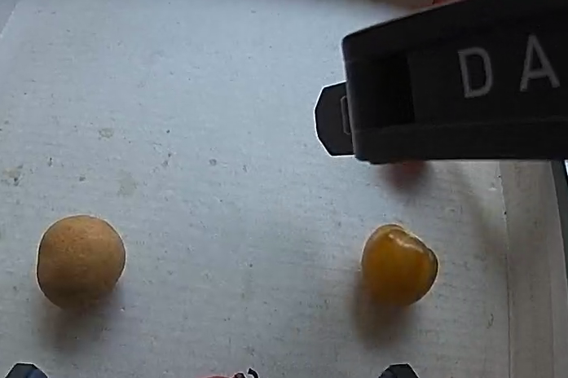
**To lose sight of the yellow fruit at [399, 269] as quickly as possible by panning, which way should the camera go, left or right?**
left

**Which horizontal direction in the camera image points from the tan round fruit at [82, 250] toward the yellow fruit at [399, 269]: left or right?**
right

